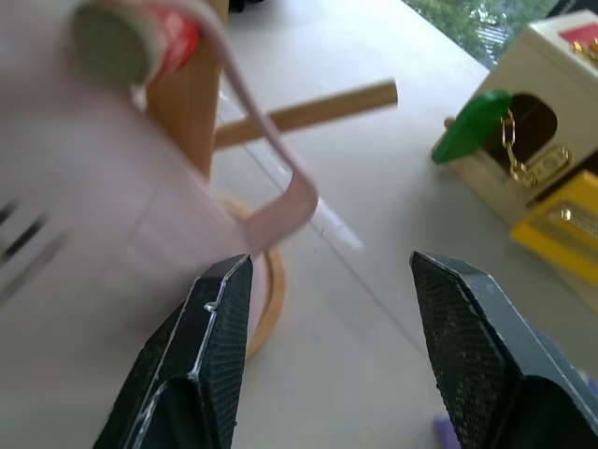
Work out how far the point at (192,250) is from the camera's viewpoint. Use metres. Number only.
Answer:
0.10
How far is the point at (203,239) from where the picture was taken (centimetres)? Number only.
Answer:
10
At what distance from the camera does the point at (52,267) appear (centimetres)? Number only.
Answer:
8
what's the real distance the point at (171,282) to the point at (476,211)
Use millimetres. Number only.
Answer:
319
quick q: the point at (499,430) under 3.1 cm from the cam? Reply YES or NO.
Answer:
NO
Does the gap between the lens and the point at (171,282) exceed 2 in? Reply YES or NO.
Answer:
YES
